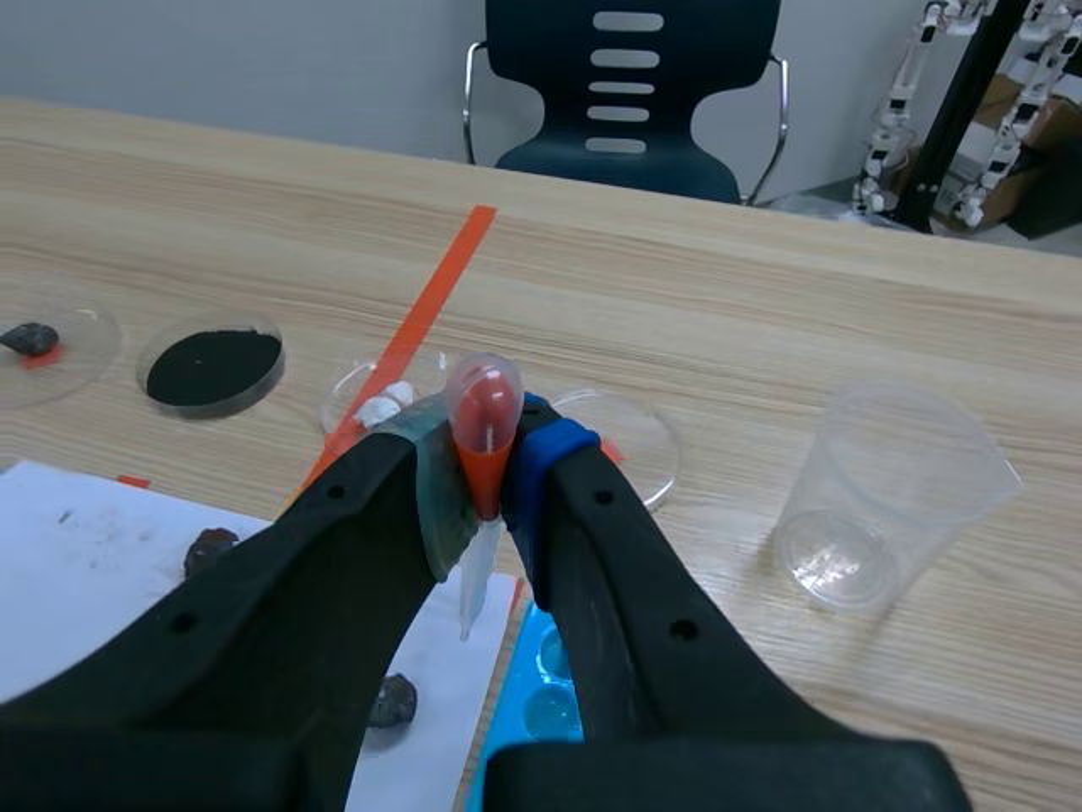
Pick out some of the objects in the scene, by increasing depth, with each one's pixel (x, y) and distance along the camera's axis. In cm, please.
- blue plastic tray: [536, 701]; 22.7 cm
- black rock: [396, 702]; 27.8 cm
- clear plastic cup: [893, 472]; 29.2 cm
- black rock: [210, 545]; 32.2 cm
- white paper sheet: [81, 557]; 33.4 cm
- white cotton piece: [377, 410]; 38.5 cm
- clear petri dish: [643, 445]; 38.8 cm
- white cotton piece: [401, 391]; 39.8 cm
- black rock: [31, 339]; 42.1 cm
- clear petri dish: [210, 366]; 42.3 cm
- black powder: [217, 366]; 42.3 cm
- clear petri dish: [426, 373]; 42.6 cm
- red tape strip: [401, 349]; 44.0 cm
- clear petri dish: [90, 339]; 44.0 cm
- dark blue chair: [619, 85]; 110.1 cm
- cardboard box: [988, 120]; 155.2 cm
- cardboard box: [966, 164]; 164.0 cm

